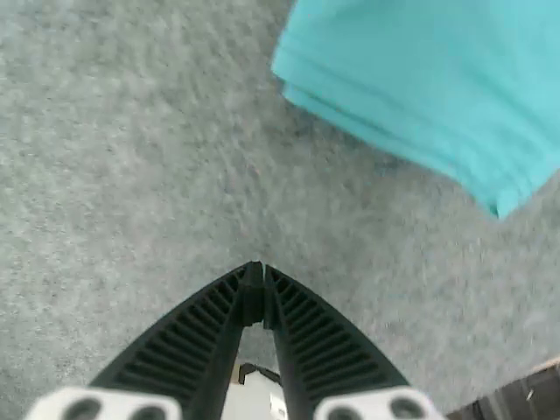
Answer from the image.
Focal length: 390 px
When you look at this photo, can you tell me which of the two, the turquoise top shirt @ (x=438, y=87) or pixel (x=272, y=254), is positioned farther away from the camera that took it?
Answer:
pixel (x=272, y=254)
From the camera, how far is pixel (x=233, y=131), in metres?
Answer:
0.237 m
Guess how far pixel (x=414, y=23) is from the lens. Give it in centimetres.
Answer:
16.4 cm
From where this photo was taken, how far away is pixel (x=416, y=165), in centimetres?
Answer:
24.4 cm
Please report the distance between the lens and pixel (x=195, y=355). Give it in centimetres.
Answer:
9.2 cm
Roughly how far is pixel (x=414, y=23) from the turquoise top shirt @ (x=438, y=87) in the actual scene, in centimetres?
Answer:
2.8 cm
